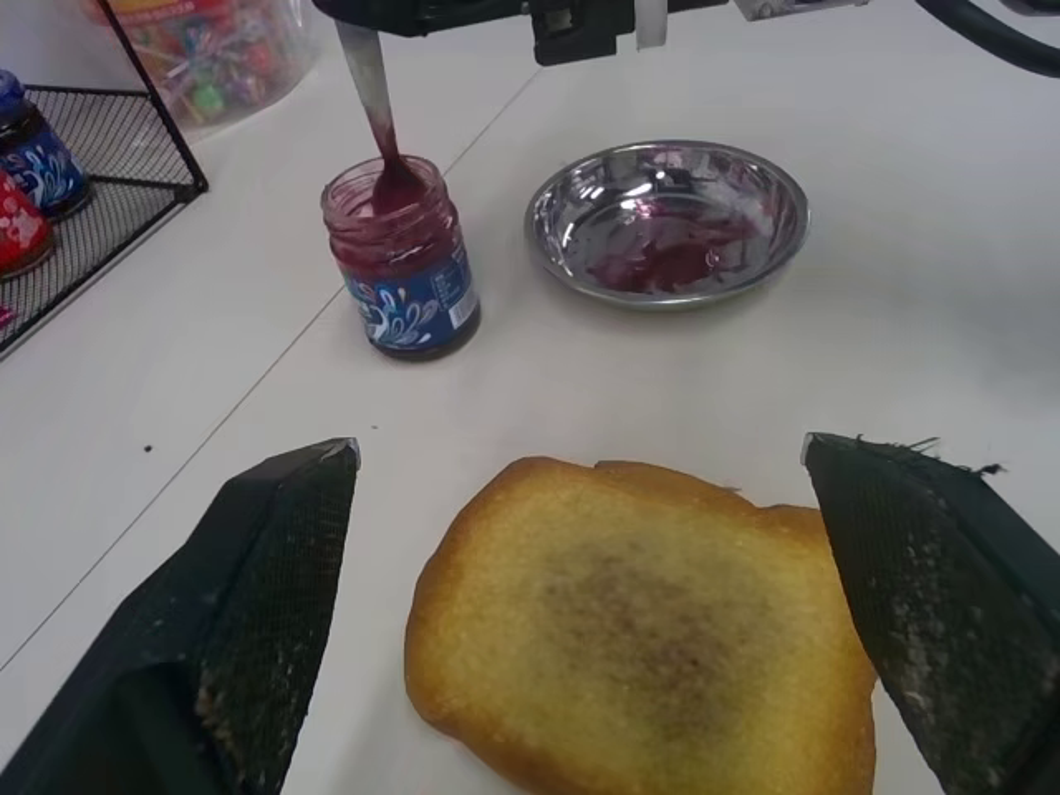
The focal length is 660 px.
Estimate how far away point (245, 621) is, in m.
0.06
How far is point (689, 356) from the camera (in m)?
0.29
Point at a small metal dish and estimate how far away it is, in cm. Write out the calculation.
Pixel: (666, 221)
Edge pixels: (525, 225), (807, 225)
Apparent span = 807 - 525 = 282 px
Actual span ~ 13.8 cm
Distance from the camera = focal length * actual span / apparent span = 660 * 13.8 / 282 = 32.3 cm
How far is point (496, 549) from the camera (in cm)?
22.4
